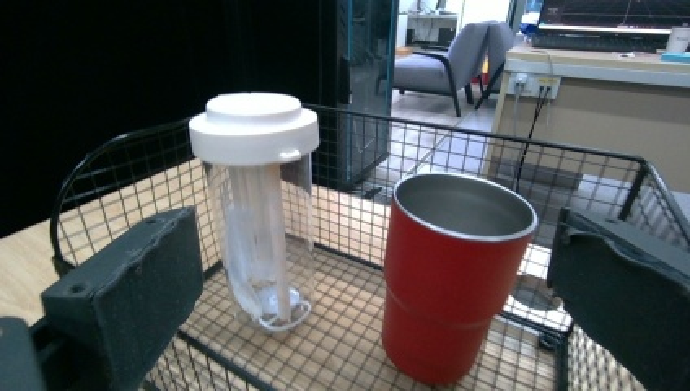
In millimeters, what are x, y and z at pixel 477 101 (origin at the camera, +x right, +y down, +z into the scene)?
(1351, -946, 3579)

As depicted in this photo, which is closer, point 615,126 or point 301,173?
point 301,173

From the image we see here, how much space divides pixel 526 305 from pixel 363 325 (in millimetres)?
156

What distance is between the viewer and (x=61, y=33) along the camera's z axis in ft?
3.142

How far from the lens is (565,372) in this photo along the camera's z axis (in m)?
0.257

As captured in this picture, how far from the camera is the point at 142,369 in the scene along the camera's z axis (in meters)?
0.065

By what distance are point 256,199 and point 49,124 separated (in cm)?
110.0

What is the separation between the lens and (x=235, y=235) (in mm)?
241

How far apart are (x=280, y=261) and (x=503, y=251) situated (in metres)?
0.147

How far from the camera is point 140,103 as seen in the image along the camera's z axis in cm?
118.9

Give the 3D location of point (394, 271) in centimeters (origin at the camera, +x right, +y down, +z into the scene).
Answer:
(3.1, 4.7, 22.0)

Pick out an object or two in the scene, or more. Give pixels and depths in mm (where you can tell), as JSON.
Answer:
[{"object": "basket", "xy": [490, 147]}, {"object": "tumbler", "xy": [259, 214], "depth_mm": 231}]

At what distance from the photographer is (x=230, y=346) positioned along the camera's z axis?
287 mm

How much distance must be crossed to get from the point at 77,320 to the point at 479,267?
17.4 cm

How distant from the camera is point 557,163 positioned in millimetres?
1390

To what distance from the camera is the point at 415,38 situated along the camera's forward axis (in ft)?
16.001

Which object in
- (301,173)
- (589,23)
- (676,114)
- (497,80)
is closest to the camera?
(301,173)

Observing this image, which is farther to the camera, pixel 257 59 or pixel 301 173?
pixel 257 59
